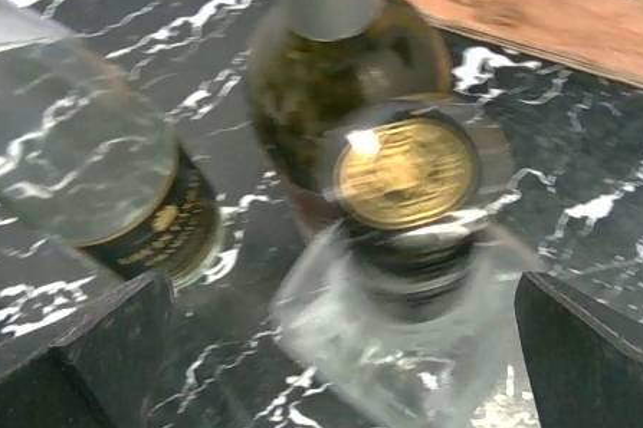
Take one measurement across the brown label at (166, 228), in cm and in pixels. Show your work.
True size ≈ 7.0 cm
Endpoints: (118, 274), (211, 188)
Apparent size = sqrt((211 - 118)^2 + (274 - 188)^2) = 127 px
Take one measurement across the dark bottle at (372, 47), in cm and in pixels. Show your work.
True size ≈ 6.6 cm
Endpoints: (252, 47), (445, 47)
Apparent size = 445 - 252 = 193 px
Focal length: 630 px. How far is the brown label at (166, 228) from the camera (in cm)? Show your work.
Depth = focal length * true size / apparent size = 630 * 7.0 / 127 = 34.7 cm
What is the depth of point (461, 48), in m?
0.437
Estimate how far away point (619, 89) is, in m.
0.414
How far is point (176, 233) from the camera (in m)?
0.325
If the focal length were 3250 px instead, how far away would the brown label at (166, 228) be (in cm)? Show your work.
Depth = focal length * true size / apparent size = 3250 * 7.0 / 127 = 179.1 cm
